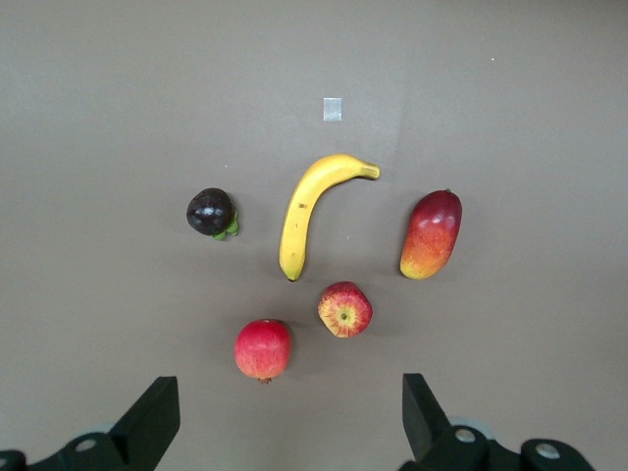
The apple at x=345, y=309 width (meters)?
0.062 meters

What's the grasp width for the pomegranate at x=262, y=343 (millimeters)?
72 millimeters

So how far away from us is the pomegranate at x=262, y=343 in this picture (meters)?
0.489 meters

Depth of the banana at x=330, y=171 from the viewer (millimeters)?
479 millimeters

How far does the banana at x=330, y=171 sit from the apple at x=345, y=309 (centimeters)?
17.6 centimeters

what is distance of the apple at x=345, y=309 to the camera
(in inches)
19.0 inches

